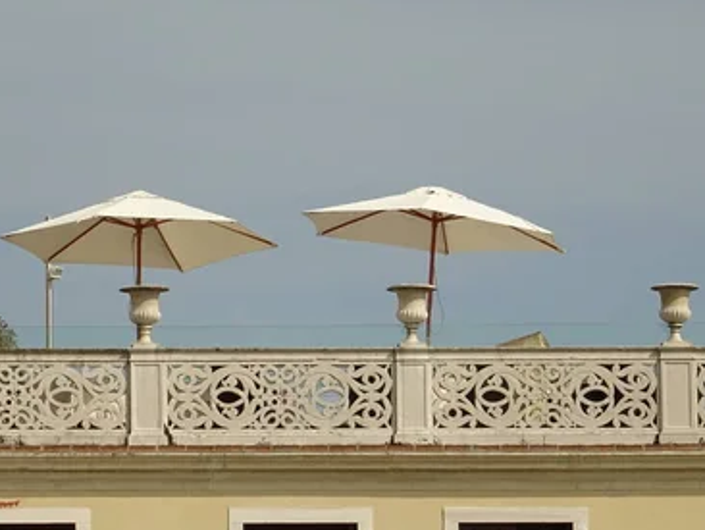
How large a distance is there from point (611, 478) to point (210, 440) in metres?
4.14

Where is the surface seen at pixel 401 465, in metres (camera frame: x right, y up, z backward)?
(0.50, -2.05, -36.75)

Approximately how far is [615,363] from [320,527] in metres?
3.49

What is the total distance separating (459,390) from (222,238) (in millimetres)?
4742

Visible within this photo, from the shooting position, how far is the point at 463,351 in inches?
1465

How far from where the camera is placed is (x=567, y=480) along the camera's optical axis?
121 ft

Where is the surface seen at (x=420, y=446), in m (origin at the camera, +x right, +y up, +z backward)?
(0.70, -1.85, -36.78)

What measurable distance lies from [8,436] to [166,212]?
354 cm

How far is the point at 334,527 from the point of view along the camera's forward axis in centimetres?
3697

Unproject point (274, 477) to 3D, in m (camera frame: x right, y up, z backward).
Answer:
(-0.80, -2.17, -36.80)

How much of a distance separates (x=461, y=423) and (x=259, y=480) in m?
2.19

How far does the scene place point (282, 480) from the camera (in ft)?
121

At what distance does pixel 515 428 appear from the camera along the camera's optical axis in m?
37.0

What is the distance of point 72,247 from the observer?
4040 cm

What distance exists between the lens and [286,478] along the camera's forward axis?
36799mm

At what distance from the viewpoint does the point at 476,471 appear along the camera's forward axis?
1452 inches

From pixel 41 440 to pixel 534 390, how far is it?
16.7 feet

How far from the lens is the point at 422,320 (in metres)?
37.2
